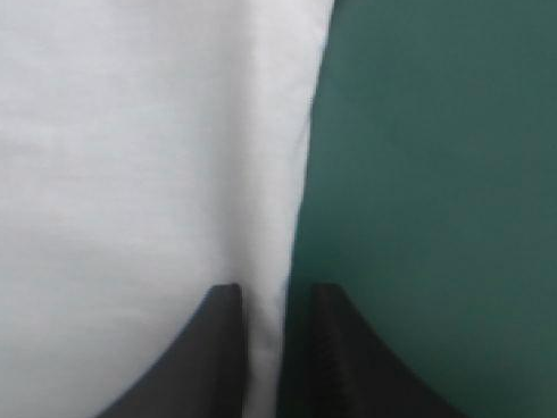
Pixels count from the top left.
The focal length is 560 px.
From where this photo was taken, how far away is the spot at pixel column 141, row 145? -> Estimated at 13.3 cm.
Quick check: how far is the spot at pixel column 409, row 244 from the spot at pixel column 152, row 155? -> Around 6.4 cm, point to point.
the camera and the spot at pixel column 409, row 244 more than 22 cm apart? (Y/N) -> N
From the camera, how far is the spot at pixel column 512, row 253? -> 13.1 cm, roughly.
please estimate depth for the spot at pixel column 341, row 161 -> 13.3 cm from the camera.
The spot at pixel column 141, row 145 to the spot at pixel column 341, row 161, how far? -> Roughly 4.8 cm.
